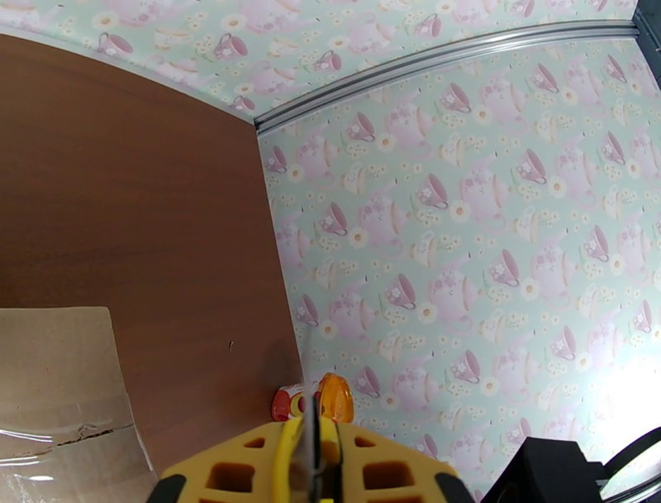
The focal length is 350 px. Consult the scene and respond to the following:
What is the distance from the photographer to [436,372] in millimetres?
598

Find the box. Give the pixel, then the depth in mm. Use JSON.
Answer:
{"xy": [58, 380], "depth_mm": 125}

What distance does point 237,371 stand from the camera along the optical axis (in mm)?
479

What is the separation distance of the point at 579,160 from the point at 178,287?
698 mm

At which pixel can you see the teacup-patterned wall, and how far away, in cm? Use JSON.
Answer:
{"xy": [463, 248], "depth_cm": 57.9}

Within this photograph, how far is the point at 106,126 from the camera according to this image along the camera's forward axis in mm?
347

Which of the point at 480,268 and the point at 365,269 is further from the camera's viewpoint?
the point at 365,269

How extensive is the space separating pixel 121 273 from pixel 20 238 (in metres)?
0.132

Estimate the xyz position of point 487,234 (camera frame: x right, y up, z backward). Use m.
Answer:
(0.309, 0.046, -0.558)

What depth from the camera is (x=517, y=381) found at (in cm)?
52.8

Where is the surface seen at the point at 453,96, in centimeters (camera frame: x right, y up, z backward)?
(26.7, 31.2, -56.8)

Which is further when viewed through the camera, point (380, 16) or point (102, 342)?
point (380, 16)

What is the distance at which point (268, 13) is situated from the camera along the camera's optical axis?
1.323 feet

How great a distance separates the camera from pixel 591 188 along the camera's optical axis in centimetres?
46.3

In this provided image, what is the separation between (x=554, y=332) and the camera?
0.499 metres

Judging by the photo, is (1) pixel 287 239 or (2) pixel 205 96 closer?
(2) pixel 205 96

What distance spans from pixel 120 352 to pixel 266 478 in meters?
0.326

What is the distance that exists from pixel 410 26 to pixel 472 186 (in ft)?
1.010

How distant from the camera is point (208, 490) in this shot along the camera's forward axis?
57 mm
